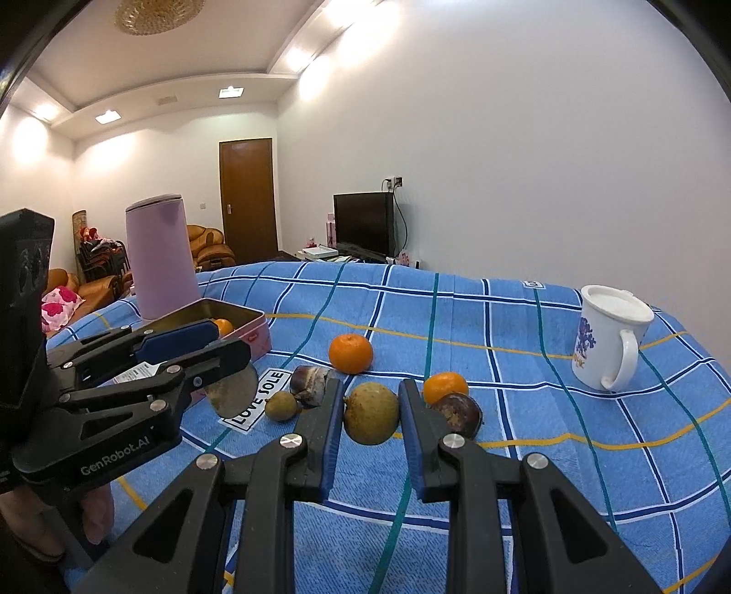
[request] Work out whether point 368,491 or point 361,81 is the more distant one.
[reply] point 361,81
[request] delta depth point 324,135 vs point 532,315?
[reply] 83.2 inches
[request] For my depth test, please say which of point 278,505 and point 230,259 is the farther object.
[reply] point 230,259
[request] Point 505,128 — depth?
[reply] 40.2 inches
